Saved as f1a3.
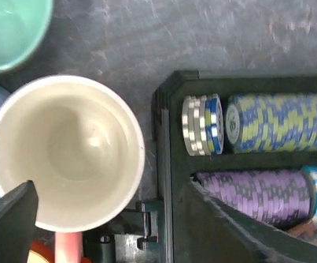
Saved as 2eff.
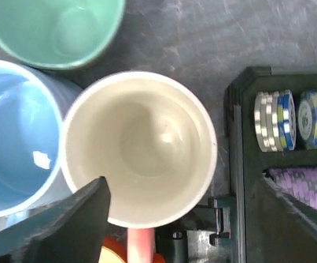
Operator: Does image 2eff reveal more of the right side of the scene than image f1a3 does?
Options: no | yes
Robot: no
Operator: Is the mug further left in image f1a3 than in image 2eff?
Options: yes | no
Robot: yes
